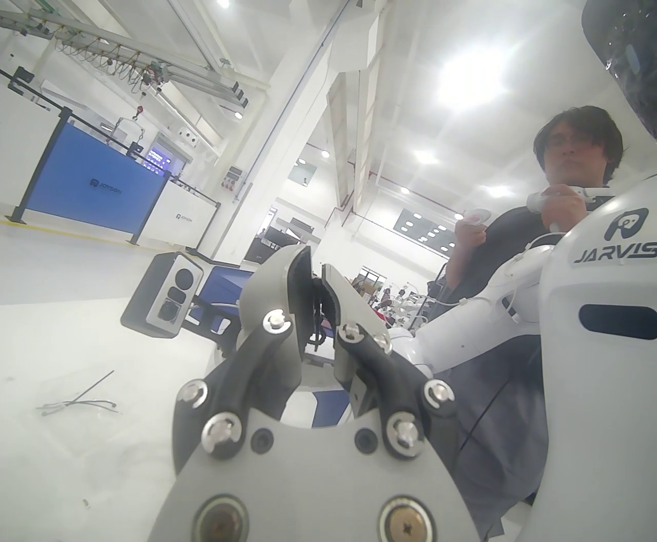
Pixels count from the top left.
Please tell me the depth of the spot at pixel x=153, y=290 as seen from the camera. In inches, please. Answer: Somewhere near 7.7 inches.
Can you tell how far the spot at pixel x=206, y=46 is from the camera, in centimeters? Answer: It's roughly 378.5 centimeters from the lens.
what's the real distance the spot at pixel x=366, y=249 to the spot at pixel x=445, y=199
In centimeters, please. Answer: 262.1 centimeters
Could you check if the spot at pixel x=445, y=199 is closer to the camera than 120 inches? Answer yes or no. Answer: no
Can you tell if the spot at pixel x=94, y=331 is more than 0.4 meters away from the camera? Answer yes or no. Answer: yes
